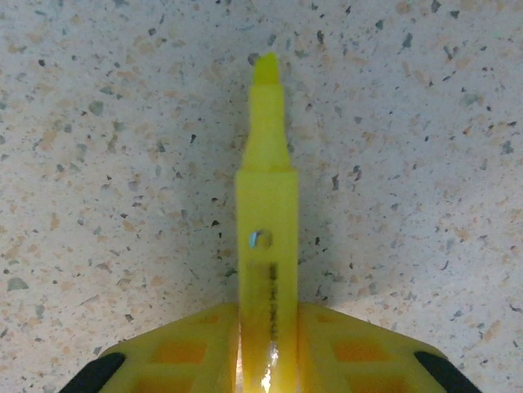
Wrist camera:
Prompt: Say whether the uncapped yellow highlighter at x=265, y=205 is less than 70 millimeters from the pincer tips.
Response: Yes

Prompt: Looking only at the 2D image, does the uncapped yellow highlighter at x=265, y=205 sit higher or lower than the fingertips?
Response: Higher

